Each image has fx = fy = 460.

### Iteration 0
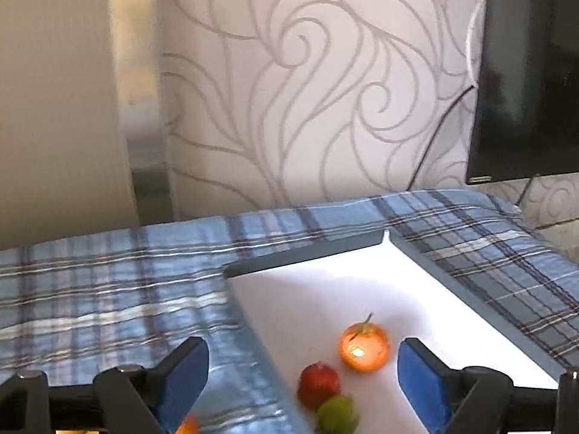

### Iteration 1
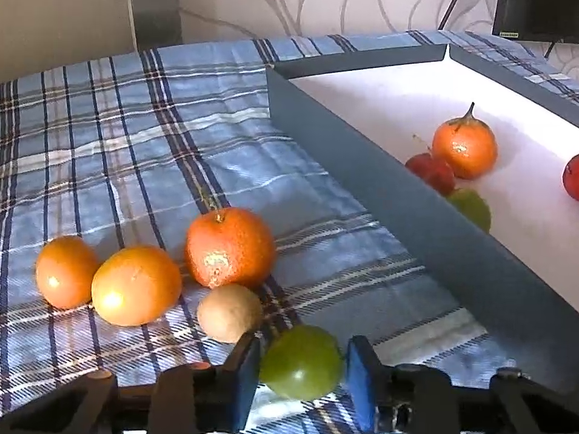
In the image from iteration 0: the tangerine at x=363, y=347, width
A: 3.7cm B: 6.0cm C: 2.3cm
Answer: A
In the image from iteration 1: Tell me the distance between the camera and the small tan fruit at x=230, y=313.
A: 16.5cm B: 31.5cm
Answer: A
